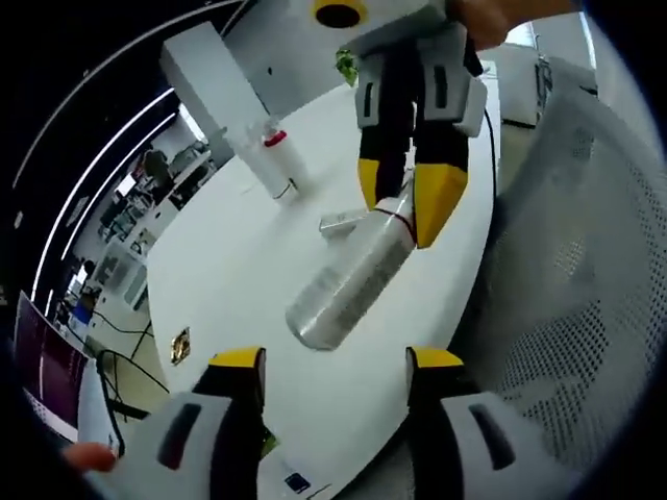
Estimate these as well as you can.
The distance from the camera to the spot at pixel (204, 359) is 26.4 cm.
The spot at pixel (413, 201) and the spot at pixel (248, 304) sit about 27.3 cm from each other.
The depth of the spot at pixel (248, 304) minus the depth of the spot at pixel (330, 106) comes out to -57.5 cm.
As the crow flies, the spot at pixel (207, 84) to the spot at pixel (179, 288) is 283.5 cm.
